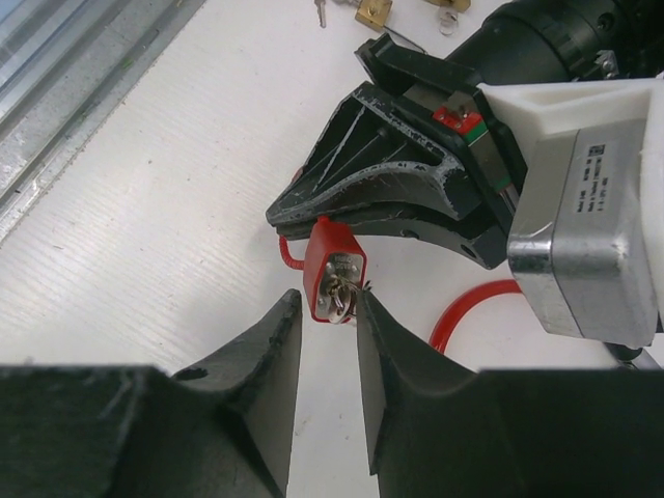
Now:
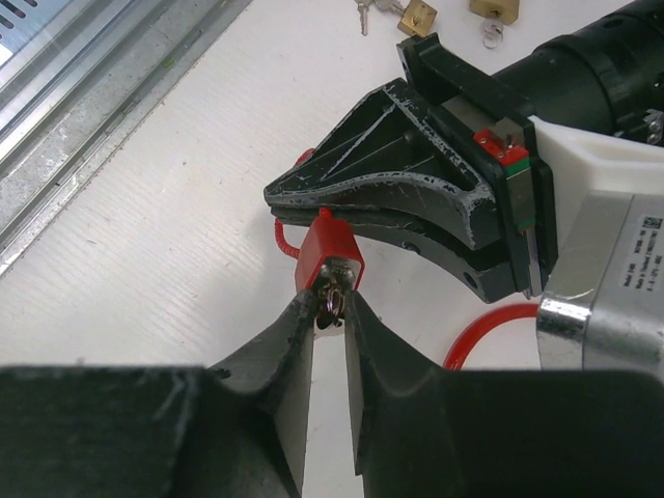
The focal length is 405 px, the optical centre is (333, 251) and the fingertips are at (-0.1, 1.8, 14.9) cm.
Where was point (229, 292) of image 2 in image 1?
[206, 289]
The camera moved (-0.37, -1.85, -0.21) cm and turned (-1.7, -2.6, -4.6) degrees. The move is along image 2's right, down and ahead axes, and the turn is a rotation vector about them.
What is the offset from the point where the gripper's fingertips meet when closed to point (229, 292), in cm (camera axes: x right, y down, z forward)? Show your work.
In image 1: (206, 289)
Lens distortion: small
Corrected for the turn = (206, 289) rotated by (1.7, 2.6, 4.6) degrees = (224, 267)
Parallax in y = 267 − 292 = -25 px
Pixels from centre = 267 − 251 = 16 px
Depth = (focal length × move down − pixels from centre × move ahead) / parallax = (405 × (-1.85) − 16 × (-0.21)) / (-25) = (-749.25 − (-3.36)) / (-25) = -745.89 / (-25) = 29.8 cm
Right of the camera = (x − centre x) × depth / focal length = (229 − 333) × 29.8 / 405 = -7.7 cm
Down from the camera = (y − centre y) × depth / focal length = (292 − 251) × 29.8 / 405 = 3.0 cm
Offset = (right, down, depth) − fingertips = (-7.7, 3.0, 29.8) − (-0.1, 1.8, 14.9) = (-7.6, 1.2, 14.9) cm
Would closing now pinch that exact spot? no
